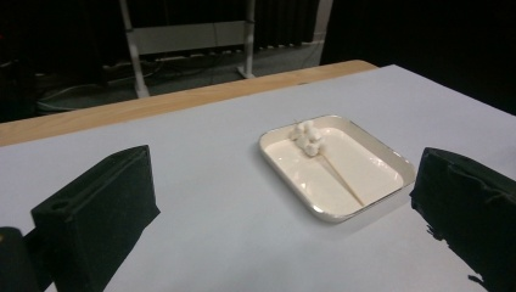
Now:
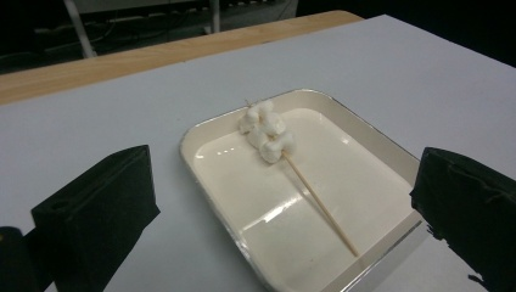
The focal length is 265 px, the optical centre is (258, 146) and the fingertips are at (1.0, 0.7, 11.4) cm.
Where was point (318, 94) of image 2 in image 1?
[341, 118]
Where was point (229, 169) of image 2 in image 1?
[286, 158]
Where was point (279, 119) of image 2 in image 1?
[317, 131]
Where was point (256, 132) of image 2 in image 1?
[302, 138]
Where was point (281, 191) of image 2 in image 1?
[318, 172]
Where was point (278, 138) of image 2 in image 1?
[315, 142]
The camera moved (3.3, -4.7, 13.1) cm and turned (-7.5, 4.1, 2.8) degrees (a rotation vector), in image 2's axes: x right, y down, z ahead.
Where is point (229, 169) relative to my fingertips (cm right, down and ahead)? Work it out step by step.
Same point in image 1: (286, 158)
Lens distortion: small
Without the rotation = (286, 158) rotated by (7.5, -4.1, -2.8) degrees = (267, 122)
Disparity in y = 122 - 169 = -47 px
Pixels from centre = 122 - 146 = -24 px
Depth = (focal length · move down - pixels from centre · move ahead) / disparity = (265 · (-4.7) - (-24) · 13.1) / (-47) = (-1245.5 - (-314.4)) / (-47) = -931.1 / (-47) = 19.8 cm
Right of the camera = (x - centre x) · depth / focal length = (229 - 258) · 19.8 / 265 = -2.2 cm
Down from the camera = (y - centre y) · depth / focal length = (169 - 146) · 19.8 / 265 = 1.7 cm
From the fingertips = (right, down, depth) - fingertips = (-2.2, 1.7, 19.8) - (1.0, 0.7, 11.4) = (-3.2, 1.0, 8.4) cm
Between the fingers? no
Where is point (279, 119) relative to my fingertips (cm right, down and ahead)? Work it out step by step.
Same point in image 1: (317, 131)
Lens distortion: small, but the point shifts too little to triangulate reliably
Depth ≈ 21.0 cm
Right of the camera = (x - centre x) · depth / focal length = (279 - 258) · 21.0 / 265 = 1.7 cm
Down from the camera = (y - centre y) · depth / focal length = (119 - 146) · 21.0 / 265 = -2.1 cm
From the fingertips = (right, down, depth) - fingertips = (1.7, -2.1, 21.0) - (1.0, 0.7, 11.4) = (0.7, -2.8, 9.6) cm
Between the fingers? no
